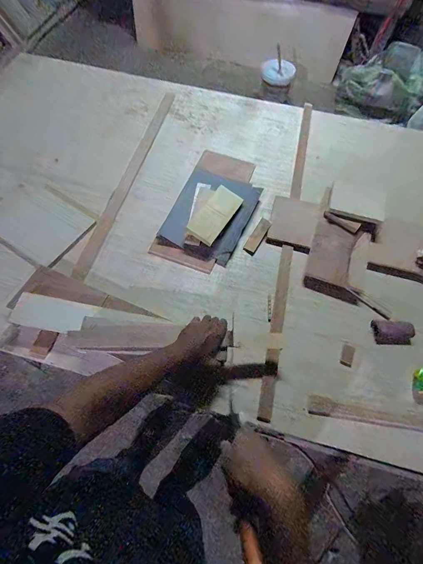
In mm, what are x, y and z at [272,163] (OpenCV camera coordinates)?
(218, -424, 988)

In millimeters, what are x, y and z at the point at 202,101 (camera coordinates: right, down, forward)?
(-38, -721, 1110)

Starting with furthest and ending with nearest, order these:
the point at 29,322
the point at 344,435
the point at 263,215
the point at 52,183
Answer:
the point at 52,183
the point at 263,215
the point at 29,322
the point at 344,435

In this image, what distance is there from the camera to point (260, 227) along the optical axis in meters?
0.85

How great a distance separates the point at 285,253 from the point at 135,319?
464 millimetres

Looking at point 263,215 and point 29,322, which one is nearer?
point 29,322

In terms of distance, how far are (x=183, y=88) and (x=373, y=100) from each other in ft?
4.38

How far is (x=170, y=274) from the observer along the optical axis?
76.9cm

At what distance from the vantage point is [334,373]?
682 mm

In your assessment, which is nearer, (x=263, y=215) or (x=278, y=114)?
(x=263, y=215)

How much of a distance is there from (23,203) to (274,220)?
36.43 inches

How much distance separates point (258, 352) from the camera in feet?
2.29

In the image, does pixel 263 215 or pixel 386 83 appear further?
pixel 386 83

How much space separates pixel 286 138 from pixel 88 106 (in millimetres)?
767

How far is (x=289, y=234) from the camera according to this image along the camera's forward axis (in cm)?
84.7

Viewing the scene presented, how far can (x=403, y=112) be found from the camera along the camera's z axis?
1723 millimetres

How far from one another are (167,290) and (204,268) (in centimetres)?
12.2

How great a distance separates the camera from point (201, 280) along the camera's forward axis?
0.78 meters

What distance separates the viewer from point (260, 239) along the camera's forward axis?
2.755ft

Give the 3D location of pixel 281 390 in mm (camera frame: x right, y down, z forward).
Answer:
(167, 261, 663)

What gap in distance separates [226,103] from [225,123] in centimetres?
11.6

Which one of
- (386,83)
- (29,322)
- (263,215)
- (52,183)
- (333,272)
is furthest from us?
(386,83)

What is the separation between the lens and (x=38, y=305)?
0.71 m
